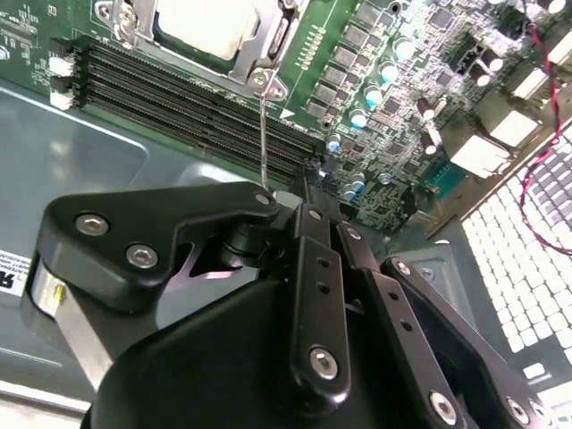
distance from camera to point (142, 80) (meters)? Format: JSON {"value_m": 0.193}
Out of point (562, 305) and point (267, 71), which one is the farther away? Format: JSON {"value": "point (267, 71)"}
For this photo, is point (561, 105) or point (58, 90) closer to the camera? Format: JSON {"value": "point (561, 105)"}
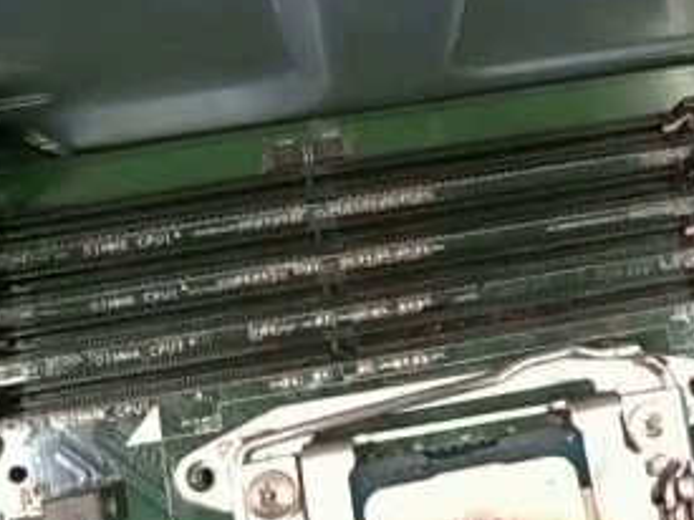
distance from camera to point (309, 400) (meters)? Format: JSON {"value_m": 0.187}
